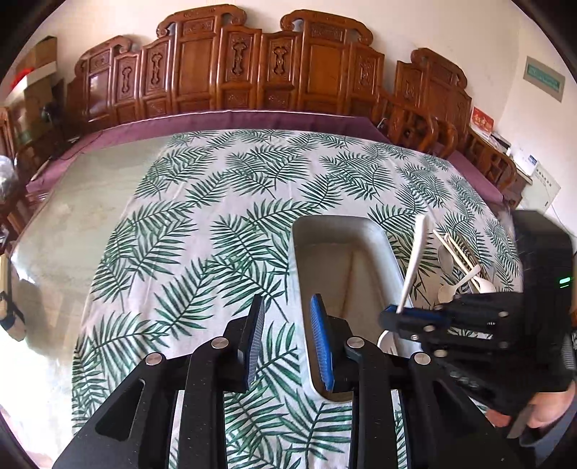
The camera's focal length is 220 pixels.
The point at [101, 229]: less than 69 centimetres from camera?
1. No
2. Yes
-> 2
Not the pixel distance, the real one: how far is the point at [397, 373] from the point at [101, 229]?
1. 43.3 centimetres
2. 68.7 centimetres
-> 1
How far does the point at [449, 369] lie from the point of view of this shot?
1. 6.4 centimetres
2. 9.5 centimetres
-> 2
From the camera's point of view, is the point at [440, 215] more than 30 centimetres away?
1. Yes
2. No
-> 1
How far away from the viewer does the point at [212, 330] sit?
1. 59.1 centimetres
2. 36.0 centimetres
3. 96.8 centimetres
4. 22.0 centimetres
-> 4
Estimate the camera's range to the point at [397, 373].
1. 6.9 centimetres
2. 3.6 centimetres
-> 1
